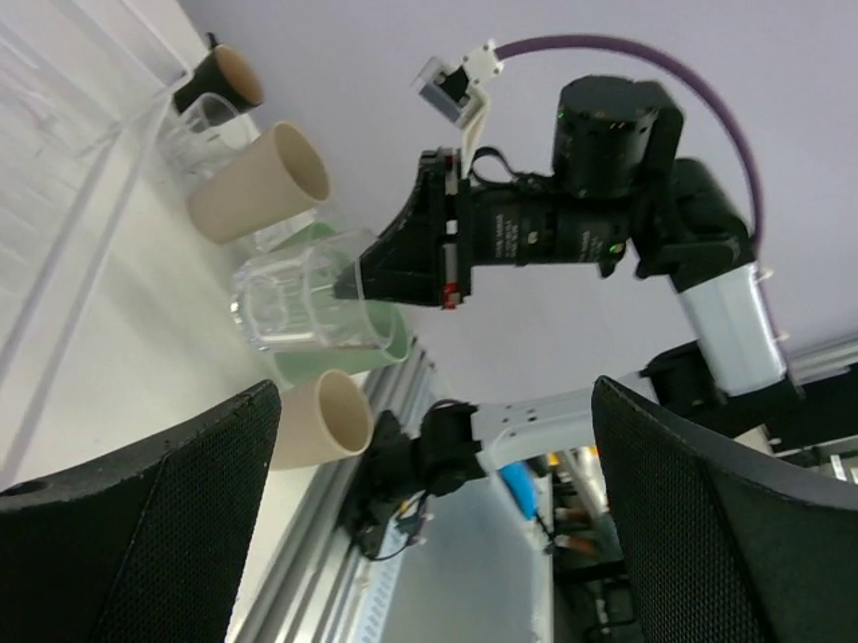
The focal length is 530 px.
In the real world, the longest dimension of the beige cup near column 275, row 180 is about 0.143 m.
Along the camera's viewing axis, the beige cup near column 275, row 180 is 0.483 m out.
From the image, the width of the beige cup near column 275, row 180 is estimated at 0.071 m.
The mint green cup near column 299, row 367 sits 0.558 m from the camera.
